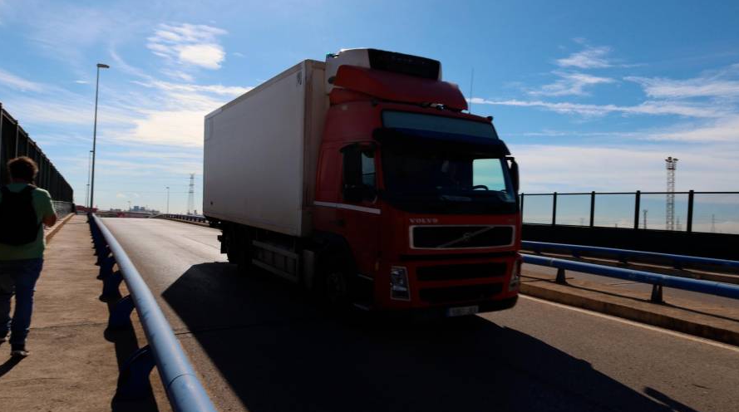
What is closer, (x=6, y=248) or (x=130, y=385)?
(x=130, y=385)

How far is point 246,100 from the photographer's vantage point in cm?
1031

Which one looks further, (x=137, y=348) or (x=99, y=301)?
(x=99, y=301)

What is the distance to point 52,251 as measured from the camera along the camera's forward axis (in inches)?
522

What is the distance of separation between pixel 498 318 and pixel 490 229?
183cm

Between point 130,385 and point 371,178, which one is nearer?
point 130,385

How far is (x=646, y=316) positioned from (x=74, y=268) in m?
10.4

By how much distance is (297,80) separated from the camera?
7728 millimetres

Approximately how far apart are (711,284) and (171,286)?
28.2 ft

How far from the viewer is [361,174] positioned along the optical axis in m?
6.31

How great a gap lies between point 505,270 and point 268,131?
190 inches

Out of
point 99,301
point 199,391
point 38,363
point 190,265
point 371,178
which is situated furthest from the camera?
point 190,265

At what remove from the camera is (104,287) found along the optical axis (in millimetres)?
7606

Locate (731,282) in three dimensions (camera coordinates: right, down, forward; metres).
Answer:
(8.58, 1.82, 11.96)

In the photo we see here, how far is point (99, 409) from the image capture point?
381 cm

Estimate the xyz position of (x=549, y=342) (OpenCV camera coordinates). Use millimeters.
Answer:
(2147, 1627, 6020)

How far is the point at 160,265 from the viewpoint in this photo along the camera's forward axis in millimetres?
11924

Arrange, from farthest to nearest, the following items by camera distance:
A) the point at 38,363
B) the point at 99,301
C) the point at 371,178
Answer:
the point at 99,301 > the point at 371,178 > the point at 38,363

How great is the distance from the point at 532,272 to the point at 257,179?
6.45m

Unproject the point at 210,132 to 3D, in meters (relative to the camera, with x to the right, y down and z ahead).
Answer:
(-4.11, -1.91, 13.11)

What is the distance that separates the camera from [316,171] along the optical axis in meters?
7.45

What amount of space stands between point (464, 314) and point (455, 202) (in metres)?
1.33

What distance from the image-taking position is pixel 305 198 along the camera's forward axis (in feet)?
24.7
